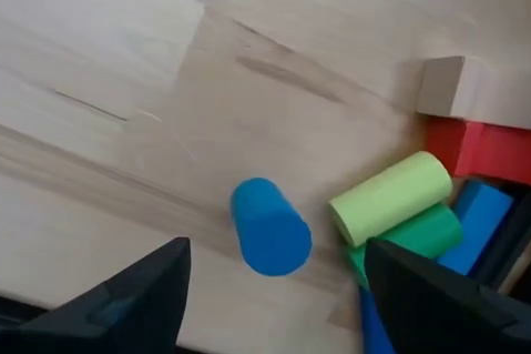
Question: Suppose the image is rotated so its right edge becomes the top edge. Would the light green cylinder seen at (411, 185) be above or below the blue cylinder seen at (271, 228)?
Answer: above

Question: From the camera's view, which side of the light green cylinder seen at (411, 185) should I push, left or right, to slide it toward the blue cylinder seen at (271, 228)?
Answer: right

